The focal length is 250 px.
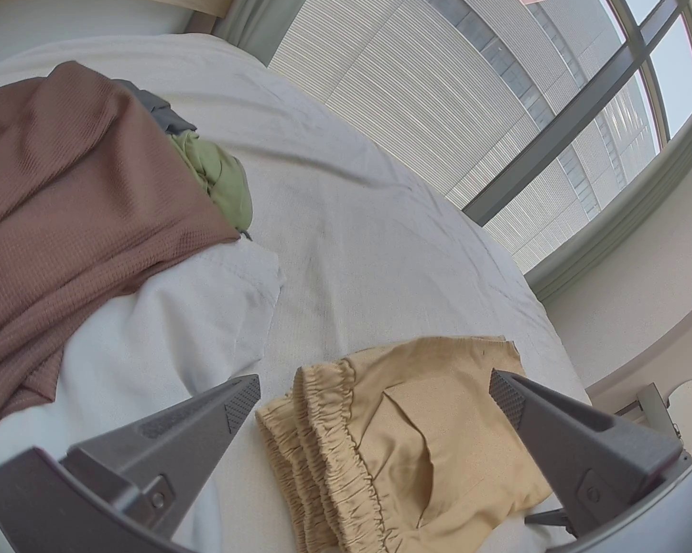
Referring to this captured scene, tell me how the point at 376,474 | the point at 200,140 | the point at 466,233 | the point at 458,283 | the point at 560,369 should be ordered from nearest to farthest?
the point at 376,474 < the point at 200,140 < the point at 458,283 < the point at 560,369 < the point at 466,233

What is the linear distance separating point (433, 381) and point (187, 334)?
8.87 inches

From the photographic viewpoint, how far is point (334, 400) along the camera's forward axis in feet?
0.454

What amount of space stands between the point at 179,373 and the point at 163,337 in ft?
0.067

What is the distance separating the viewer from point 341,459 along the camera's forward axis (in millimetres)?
121

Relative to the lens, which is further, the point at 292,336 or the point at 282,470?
the point at 292,336

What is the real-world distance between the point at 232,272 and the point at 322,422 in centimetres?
11.4

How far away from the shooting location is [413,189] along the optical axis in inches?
30.61

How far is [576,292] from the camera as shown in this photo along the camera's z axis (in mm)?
1401

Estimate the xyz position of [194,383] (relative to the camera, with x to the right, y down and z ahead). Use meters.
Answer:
(-0.083, 0.059, 0.120)

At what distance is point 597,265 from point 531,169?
3.494 feet

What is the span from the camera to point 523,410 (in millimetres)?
65

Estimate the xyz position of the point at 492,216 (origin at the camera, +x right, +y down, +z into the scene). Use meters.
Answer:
(0.854, -0.345, 1.266)

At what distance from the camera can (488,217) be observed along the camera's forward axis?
1268 millimetres

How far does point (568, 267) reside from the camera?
4.332 feet

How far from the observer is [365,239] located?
0.377 meters

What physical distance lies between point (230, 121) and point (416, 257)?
406 mm

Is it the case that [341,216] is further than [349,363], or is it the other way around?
[341,216]

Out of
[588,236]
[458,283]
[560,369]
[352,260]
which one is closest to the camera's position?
[352,260]

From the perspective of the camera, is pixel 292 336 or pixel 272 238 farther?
pixel 272 238

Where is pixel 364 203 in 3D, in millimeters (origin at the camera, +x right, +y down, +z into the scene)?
(35, -140, 457)

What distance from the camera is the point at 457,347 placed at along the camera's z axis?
0.296 metres

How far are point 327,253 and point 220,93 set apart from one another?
408mm
